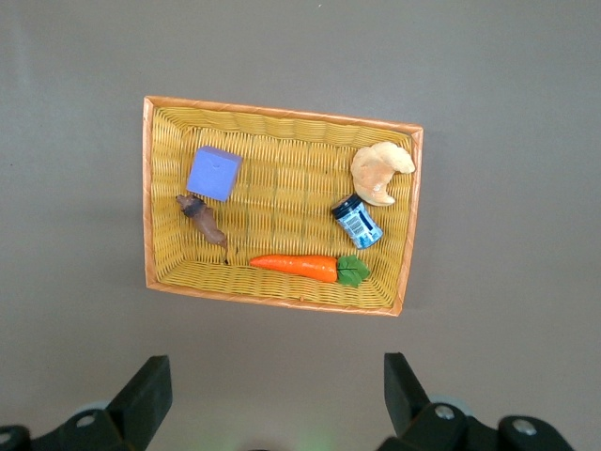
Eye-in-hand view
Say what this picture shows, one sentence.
A top-down view of a yellow wicker basket with a few assorted small items in it, on a grey surface with black gripper fingers at the bottom of the frame.

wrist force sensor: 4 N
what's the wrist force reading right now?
The wrist force sensor reads 4 N.

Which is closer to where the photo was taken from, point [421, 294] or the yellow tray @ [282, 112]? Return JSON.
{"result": "yellow tray @ [282, 112]"}

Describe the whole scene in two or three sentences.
A rectangular yellow woven basket sits on a plain grey surface, holding a blue-purple block, a brown toy animal, a croissant, a small container with a blue label and a dark lid, and a carrot with a green top. Two black gripper fingers show at the bottom edge of the frame, and neither is touching the basket.

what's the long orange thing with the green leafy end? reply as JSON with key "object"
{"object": "carrot"}

